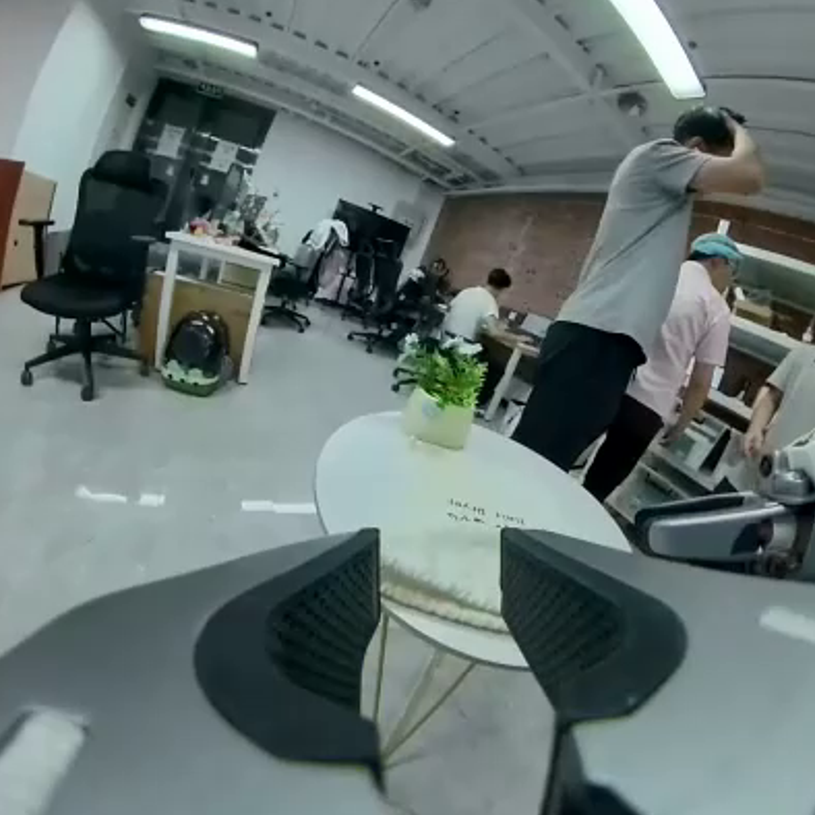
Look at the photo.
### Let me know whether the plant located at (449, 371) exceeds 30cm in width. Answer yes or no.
No.

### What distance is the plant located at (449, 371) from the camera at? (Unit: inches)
Around 20.6in.

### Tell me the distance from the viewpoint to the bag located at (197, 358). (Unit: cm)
Around 136.3cm.

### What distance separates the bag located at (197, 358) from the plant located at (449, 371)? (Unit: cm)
Around 154.1cm.

